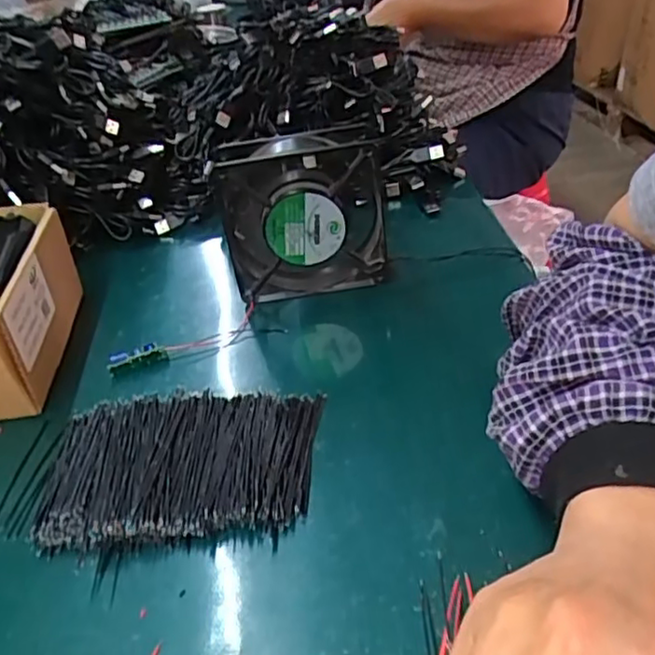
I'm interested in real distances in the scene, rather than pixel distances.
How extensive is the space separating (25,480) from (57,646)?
0.396 feet

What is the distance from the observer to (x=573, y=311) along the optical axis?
33.7 centimetres

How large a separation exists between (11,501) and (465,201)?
47.8 centimetres

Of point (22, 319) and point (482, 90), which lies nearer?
point (22, 319)

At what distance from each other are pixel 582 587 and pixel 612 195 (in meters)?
2.119

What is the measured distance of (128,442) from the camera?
0.379 metres

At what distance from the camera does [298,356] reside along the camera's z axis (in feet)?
1.708

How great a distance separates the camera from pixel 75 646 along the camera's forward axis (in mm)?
304

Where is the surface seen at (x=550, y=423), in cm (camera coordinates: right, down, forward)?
(10.3, 4.4, 29.4)

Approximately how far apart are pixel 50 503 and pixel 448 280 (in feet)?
1.082

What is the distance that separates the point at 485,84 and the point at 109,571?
1003 millimetres

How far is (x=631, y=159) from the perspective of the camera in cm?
220.7

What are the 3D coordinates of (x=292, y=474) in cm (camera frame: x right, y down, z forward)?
(-2.0, 8.3, 36.1)

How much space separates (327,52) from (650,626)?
1.865 ft

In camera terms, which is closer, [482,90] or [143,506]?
[143,506]

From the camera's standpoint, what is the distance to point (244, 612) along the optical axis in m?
0.303

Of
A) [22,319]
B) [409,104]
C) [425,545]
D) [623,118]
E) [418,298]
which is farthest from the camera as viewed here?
[623,118]

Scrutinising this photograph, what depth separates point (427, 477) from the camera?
1.158 feet

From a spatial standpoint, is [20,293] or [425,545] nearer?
[425,545]

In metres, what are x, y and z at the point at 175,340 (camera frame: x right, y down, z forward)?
(-0.119, 0.010, 0.499)

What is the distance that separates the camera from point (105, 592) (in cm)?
32.4

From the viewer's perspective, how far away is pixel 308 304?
1.702 ft

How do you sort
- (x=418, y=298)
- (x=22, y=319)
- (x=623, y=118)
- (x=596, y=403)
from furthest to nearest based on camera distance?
(x=623, y=118) → (x=418, y=298) → (x=22, y=319) → (x=596, y=403)
